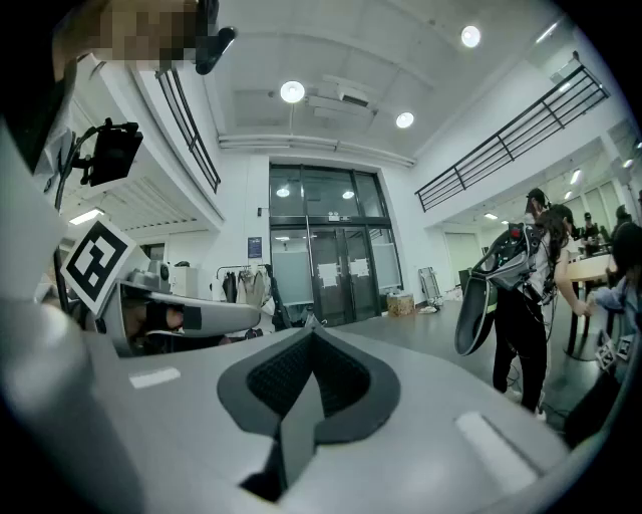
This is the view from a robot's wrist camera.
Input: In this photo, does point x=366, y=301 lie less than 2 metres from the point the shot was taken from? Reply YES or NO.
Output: NO
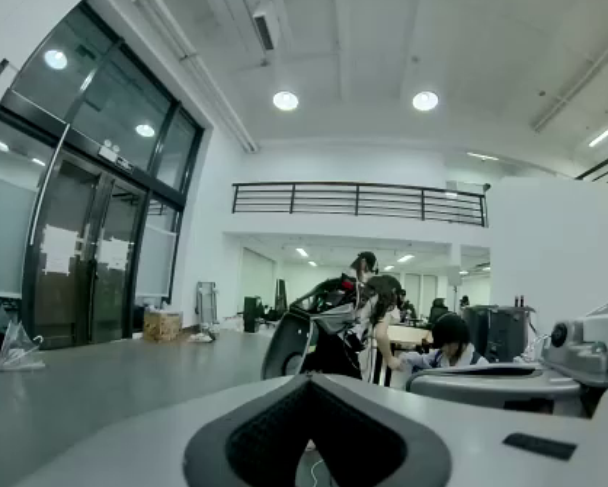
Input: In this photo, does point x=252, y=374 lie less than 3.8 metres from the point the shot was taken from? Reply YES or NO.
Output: YES
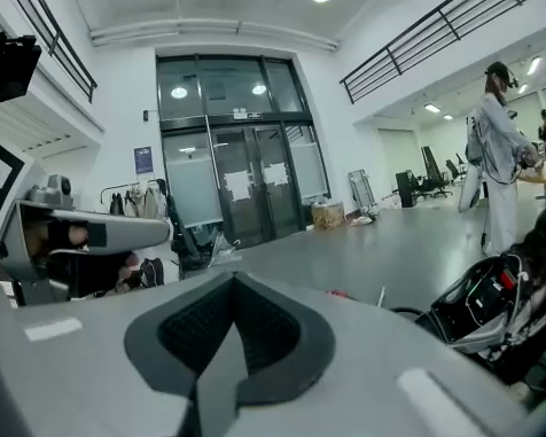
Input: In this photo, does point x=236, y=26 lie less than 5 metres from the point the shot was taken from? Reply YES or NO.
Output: YES
